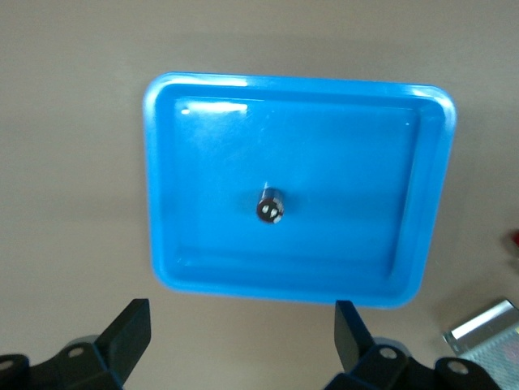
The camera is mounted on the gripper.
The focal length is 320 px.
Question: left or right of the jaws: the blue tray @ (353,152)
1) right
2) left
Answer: 1)

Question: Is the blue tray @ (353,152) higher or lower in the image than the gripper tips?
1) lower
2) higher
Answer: 2)

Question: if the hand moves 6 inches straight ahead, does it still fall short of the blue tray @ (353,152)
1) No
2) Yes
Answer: 2)

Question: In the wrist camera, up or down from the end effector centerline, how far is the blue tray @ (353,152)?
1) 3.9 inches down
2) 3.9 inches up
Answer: 2)

